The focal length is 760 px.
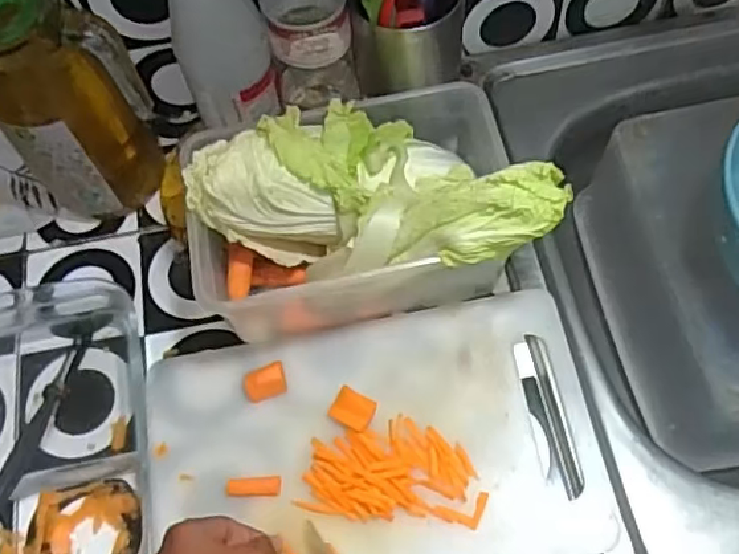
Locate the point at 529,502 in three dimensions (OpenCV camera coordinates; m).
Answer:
(0.110, 0.156, 0.523)

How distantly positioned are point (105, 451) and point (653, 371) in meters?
0.431

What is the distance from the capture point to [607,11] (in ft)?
2.272

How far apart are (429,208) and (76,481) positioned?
325mm

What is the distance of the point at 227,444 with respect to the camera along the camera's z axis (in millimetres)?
563

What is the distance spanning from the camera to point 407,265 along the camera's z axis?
53.1 centimetres

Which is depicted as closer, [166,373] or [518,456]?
[518,456]

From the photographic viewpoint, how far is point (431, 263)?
53.1cm

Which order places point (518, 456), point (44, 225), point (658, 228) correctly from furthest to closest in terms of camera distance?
1. point (44, 225)
2. point (658, 228)
3. point (518, 456)

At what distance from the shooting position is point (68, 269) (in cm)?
64.9

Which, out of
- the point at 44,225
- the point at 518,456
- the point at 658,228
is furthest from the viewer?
the point at 44,225

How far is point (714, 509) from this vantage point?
20.68 inches

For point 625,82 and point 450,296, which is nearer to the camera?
point 450,296

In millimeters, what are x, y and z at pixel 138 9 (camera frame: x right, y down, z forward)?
(-184, -213, 604)

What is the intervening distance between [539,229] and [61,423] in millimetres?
377

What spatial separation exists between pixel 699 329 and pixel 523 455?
156 mm

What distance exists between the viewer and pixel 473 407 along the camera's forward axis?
0.549m

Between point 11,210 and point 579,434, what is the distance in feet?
1.664

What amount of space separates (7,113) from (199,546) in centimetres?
33.2

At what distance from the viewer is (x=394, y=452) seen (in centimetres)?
54.2

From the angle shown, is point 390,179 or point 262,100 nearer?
point 390,179

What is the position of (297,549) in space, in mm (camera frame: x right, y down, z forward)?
(-50, 189, 528)

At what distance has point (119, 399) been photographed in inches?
22.72
